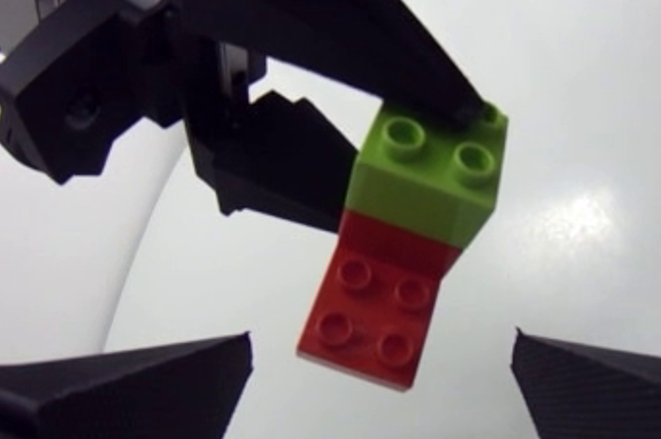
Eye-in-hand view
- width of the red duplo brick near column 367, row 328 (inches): 1.1
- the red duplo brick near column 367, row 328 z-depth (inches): 4.3
